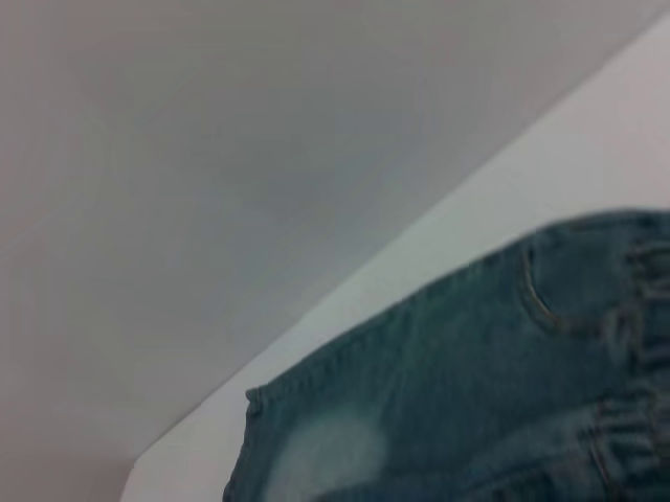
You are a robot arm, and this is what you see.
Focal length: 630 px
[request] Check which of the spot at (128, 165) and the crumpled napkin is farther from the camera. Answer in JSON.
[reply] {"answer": null}
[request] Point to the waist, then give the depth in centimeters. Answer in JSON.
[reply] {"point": [645, 314], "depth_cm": 29.5}
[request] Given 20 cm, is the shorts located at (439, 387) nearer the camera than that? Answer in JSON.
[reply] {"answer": false}
